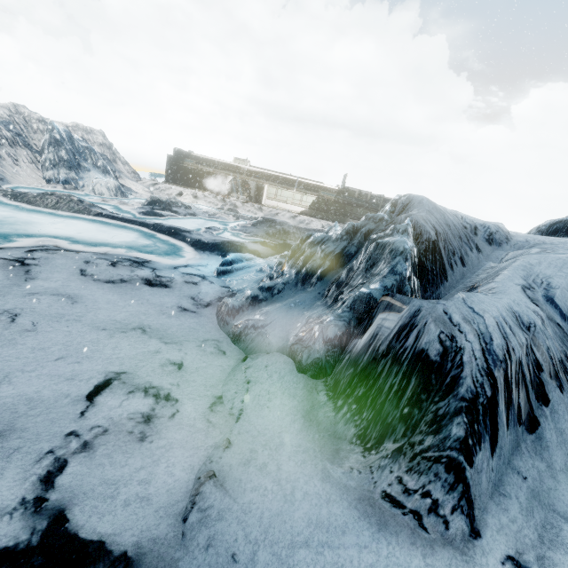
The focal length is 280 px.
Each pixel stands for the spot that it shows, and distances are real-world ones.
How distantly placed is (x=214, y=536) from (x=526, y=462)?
4.13m

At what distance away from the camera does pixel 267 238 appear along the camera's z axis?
2361 cm

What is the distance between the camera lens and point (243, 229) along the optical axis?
2483 cm

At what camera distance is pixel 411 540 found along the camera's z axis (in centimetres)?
328

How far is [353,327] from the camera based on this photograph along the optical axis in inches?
242

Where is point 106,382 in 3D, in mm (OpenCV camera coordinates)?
(-3549, 1974, 5664)

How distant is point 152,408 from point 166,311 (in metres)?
4.19

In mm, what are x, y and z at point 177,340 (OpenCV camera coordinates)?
(-2884, 1532, 7723)

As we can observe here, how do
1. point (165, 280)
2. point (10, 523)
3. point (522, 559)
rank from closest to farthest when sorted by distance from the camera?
point (522, 559) → point (10, 523) → point (165, 280)

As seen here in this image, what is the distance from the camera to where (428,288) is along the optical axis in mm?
7629

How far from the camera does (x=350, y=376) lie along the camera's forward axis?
17.6 feet

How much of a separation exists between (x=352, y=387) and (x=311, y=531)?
7.35 feet

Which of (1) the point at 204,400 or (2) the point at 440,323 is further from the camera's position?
(1) the point at 204,400

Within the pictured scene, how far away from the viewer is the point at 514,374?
3.99 meters

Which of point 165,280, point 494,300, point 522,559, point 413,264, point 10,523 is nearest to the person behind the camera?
point 522,559

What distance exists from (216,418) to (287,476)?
1.79 metres

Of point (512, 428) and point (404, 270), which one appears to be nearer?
point (512, 428)

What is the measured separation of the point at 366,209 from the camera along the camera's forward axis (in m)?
39.4

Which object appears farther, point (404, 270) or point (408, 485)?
point (404, 270)

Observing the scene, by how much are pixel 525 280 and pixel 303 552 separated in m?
6.49

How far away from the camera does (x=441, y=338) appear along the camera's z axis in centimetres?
404

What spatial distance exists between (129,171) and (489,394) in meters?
41.2

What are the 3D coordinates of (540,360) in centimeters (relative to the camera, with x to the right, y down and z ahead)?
(395, 118, 438)
